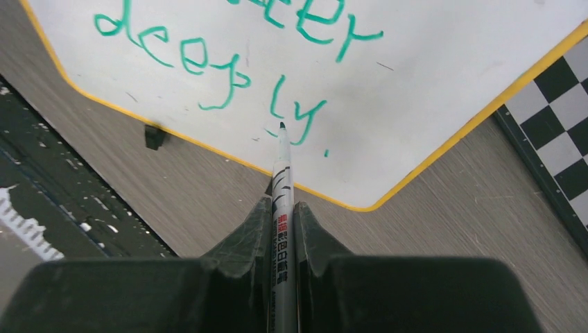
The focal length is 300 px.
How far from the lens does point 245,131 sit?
0.916 ft

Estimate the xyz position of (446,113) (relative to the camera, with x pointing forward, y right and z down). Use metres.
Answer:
(0.195, 0.102, -0.037)

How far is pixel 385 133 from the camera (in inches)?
8.91

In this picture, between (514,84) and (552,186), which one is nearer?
(514,84)

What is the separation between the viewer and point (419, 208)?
1.167 feet

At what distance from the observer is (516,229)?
1.171ft

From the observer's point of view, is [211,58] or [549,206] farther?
[549,206]

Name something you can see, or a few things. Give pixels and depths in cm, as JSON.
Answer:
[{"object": "marker", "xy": [283, 177], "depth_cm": 14.7}]

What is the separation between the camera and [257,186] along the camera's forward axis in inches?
13.98

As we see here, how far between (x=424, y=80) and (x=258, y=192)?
8.90 inches

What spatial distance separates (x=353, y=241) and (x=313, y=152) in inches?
5.78

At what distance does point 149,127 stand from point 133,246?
0.160 m

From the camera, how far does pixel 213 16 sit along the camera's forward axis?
0.192 m

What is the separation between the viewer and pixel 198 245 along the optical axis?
0.368 m

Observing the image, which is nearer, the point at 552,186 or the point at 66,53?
the point at 66,53

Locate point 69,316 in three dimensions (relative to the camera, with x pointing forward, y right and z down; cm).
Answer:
(3.1, -2.3, 1.5)

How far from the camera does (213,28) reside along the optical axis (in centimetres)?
19.9

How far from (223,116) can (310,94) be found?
92 millimetres
